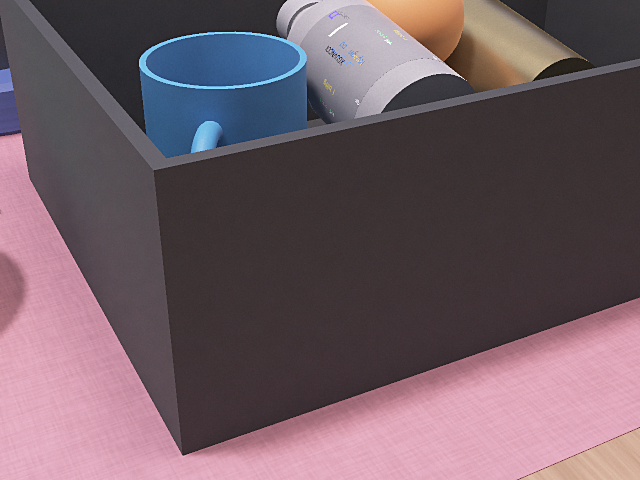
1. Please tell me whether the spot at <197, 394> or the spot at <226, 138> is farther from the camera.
the spot at <226, 138>
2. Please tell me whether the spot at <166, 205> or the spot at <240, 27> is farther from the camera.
the spot at <240, 27>
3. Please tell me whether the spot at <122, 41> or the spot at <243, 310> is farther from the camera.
the spot at <122, 41>
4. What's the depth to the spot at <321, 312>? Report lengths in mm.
349 mm
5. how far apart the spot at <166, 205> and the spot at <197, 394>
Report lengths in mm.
80 mm
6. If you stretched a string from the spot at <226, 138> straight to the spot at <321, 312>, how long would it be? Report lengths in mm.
97 mm
